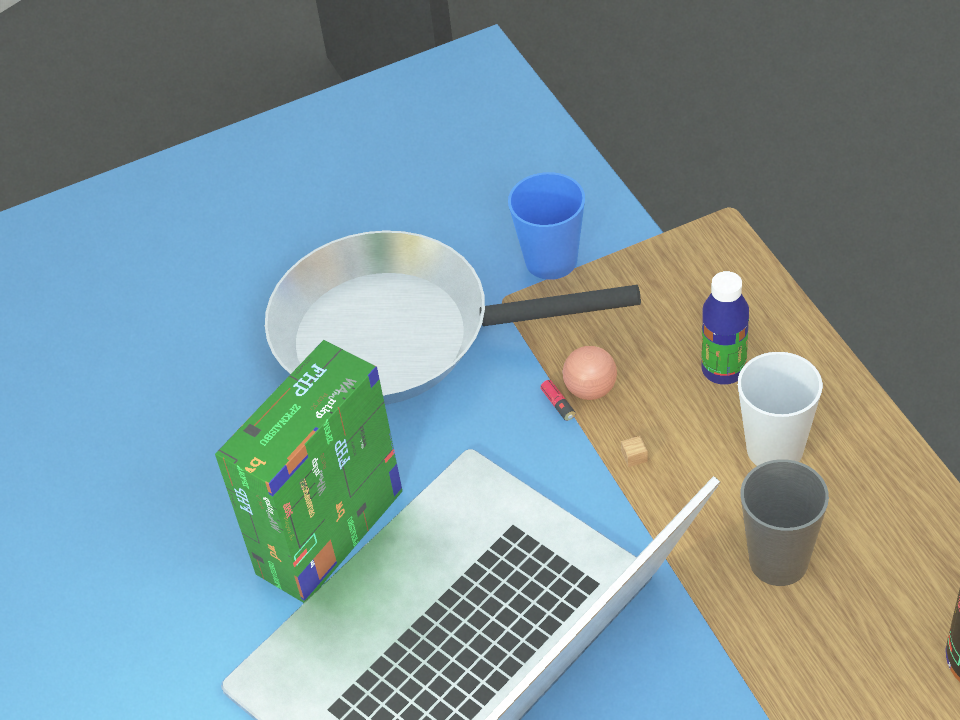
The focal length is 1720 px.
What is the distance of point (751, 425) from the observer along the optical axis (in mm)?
1685

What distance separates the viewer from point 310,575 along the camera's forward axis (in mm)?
1666

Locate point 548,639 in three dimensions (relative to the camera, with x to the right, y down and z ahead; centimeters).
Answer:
(6.4, 26.3, 162.1)

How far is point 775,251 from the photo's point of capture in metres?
3.12

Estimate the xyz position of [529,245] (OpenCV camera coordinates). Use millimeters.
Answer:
(54, -125, 1886)

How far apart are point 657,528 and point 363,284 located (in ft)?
1.53

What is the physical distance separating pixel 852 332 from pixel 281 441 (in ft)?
5.42

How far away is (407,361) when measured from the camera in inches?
73.48

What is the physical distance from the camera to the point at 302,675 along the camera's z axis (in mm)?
1619

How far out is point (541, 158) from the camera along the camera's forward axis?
2058 millimetres

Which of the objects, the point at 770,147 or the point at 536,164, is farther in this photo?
the point at 770,147

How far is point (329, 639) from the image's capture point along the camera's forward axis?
164.1 cm

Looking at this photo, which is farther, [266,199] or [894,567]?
[266,199]

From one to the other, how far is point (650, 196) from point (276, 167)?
1.29 meters

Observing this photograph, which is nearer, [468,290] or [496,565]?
[496,565]

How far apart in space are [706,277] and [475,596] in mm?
482

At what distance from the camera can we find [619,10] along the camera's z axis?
3.60 m
